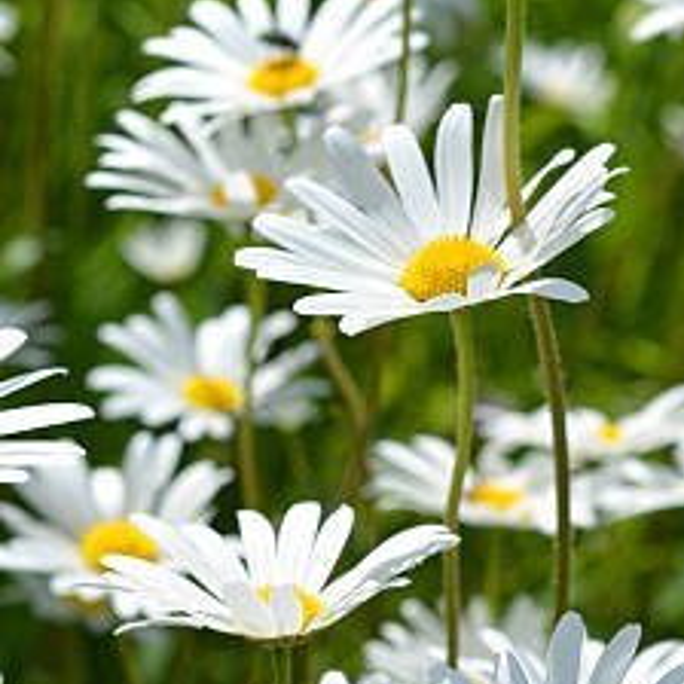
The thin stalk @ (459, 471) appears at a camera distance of 18.8 inches.
